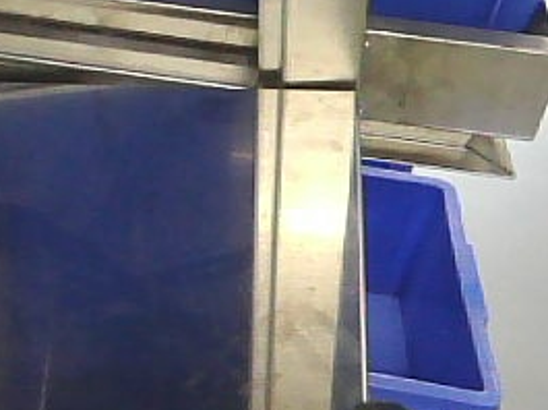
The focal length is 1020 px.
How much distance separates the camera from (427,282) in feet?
4.263

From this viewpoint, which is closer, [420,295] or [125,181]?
[125,181]

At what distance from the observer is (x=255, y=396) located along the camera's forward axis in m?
0.461

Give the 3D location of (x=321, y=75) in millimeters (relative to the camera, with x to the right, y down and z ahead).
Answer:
(28, -80, 640)

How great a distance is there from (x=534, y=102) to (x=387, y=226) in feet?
2.155

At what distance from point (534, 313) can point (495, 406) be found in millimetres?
522

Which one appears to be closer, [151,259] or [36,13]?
[151,259]

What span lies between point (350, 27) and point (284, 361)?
23.0cm

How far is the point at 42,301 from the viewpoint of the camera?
0.491 meters

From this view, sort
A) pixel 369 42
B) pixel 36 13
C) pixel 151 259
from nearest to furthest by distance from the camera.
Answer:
pixel 151 259, pixel 36 13, pixel 369 42

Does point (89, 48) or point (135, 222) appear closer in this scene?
point (135, 222)

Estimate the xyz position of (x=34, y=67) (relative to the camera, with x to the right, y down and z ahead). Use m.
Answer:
(-0.153, -0.089, 0.639)

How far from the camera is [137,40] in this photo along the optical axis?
0.648m

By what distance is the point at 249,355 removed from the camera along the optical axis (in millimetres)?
480

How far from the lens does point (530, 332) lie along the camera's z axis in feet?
5.031

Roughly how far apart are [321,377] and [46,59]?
288 millimetres

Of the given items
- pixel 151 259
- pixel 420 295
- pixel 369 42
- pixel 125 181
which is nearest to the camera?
pixel 151 259

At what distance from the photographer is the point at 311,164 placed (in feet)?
1.970

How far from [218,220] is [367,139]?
0.686ft

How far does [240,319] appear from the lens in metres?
0.498

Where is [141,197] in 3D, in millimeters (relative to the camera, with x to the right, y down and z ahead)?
(-74, -4, 566)

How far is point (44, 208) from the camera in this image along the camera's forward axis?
55.4 cm
